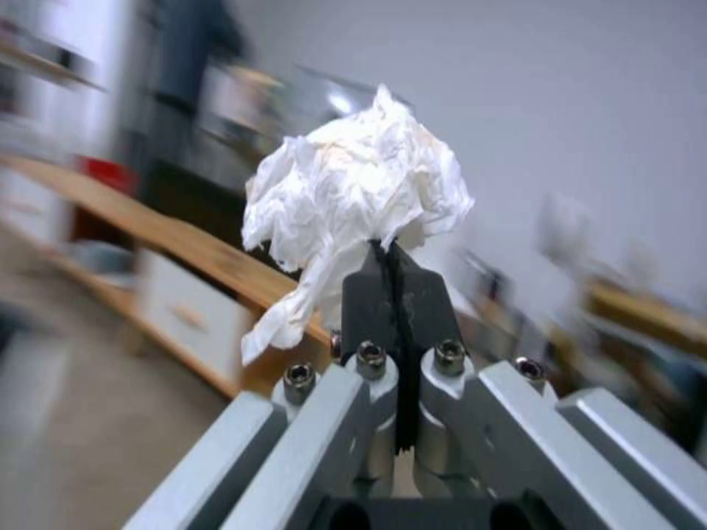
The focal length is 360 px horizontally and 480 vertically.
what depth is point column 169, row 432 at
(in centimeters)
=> It's about 107.3 cm away.
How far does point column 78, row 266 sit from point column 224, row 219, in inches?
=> roughly 22.0 in
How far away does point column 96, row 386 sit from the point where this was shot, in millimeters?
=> It's roughly 1140 mm from the lens.
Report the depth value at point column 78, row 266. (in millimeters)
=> The depth is 1366 mm.
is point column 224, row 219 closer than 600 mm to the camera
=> no
